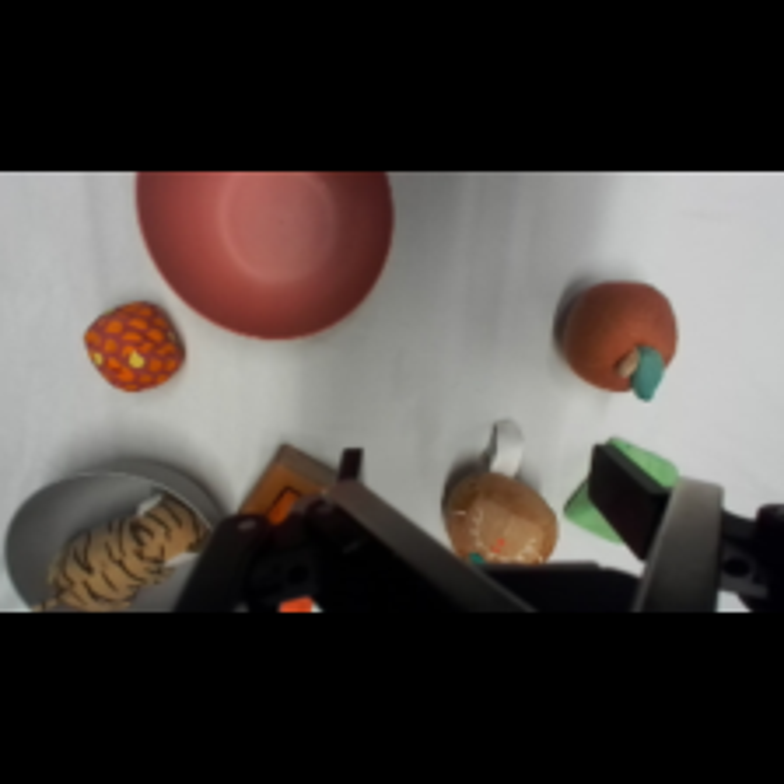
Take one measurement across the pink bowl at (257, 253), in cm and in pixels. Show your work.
Real span ≈ 16.4 cm
Edges: (152, 255), (386, 255)
Span in pixels = 386 - 152 = 234 px
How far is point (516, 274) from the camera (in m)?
0.375
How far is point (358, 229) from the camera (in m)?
0.340
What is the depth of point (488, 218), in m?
0.359
